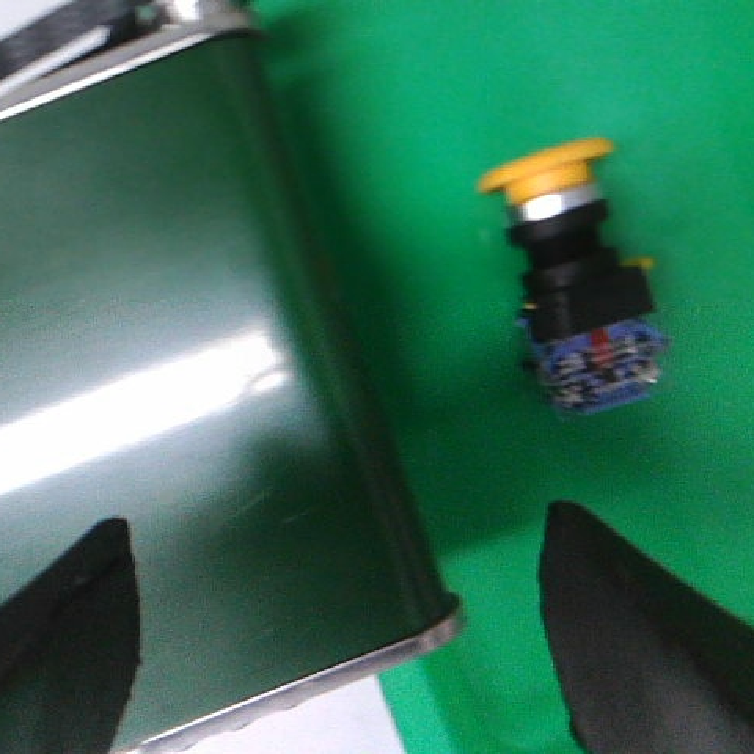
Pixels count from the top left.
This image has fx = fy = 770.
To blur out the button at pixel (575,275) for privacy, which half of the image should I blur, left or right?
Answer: right
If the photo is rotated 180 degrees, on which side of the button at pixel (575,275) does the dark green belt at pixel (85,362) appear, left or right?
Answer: right
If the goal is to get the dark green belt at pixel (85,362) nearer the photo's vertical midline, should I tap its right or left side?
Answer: left
